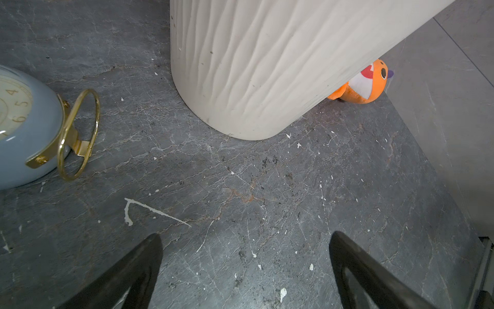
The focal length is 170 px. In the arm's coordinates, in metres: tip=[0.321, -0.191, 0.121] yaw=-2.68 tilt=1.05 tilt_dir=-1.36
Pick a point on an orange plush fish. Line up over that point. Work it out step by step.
Orange plush fish: at (362, 89)
Spot straight below the gripper: (203, 251)
Offset right in the picture ~ 0.288 m
Offset up in the picture ~ 0.273 m
Picture right, in the arm's axes = (cos(yaw), sin(yaw)) = (cos(-2.68), sin(-2.68)) = (-0.895, -0.445)
Picture up, in the arm's axes = (-sin(yaw), cos(yaw)) = (0.445, -0.895)
Move = offset right * picture right + offset up * picture up = 0.288 * (-0.895, -0.445) + 0.273 * (0.445, -0.895) = (-0.136, -0.372) m
New position = tip + move = (0.321, -0.191) + (-0.136, -0.372) = (0.185, -0.563) m
Distance to move = sqrt((-0.136)**2 + (-0.372)**2) = 0.396 m
Lined up before the move (within 0.02 m)? 0.396 >= 0.02, so no
